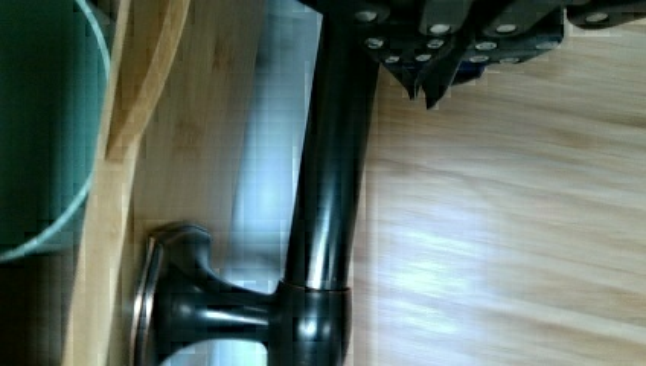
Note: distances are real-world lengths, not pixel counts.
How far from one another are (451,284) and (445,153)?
0.197ft

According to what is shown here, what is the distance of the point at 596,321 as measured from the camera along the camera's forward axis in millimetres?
204

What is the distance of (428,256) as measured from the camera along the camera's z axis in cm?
21.4

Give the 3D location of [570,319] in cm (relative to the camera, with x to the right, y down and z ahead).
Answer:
(10.4, 6.1, 20.5)

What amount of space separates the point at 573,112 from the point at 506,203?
51mm

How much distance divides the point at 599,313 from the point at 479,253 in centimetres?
5.6

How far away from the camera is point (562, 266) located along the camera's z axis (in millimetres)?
207

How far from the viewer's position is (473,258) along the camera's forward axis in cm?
21.2

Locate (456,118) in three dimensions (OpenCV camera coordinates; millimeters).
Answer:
(59, -28, 221)

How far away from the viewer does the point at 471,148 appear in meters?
0.220

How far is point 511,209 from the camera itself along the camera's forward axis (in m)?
0.213

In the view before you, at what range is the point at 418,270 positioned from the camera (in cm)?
21.4

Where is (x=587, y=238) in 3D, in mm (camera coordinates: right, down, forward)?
(113, 27, 207)

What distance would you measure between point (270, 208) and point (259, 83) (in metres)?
0.059

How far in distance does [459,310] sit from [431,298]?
0.013 m

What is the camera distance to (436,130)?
0.221 meters

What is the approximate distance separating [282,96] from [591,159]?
0.142 metres

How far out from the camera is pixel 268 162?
0.220m
